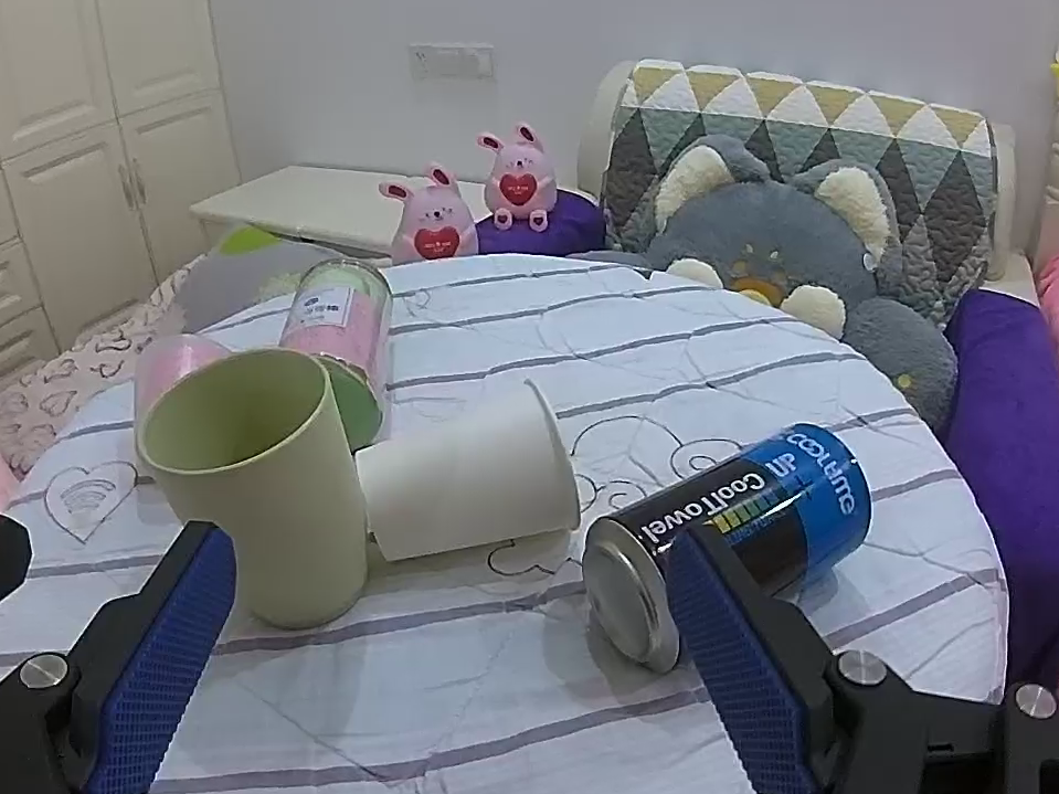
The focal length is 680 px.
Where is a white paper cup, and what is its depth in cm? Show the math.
Pixel: (493, 475)
Opposite edges: (455, 419), (480, 544)
Apparent span = √((480 − 455)² + (544 − 419)²) = 127 px
Physical span ≈ 5.6 cm
Distance from the camera = focal length × physical span / apparent span = 680 × 5.6 / 127 = 30.0 cm
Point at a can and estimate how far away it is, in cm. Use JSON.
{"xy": [793, 499], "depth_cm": 23.4}
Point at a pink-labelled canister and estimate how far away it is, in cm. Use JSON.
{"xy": [339, 320], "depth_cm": 38.8}
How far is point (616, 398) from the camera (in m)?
0.405
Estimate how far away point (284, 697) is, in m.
0.246
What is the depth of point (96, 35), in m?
1.651
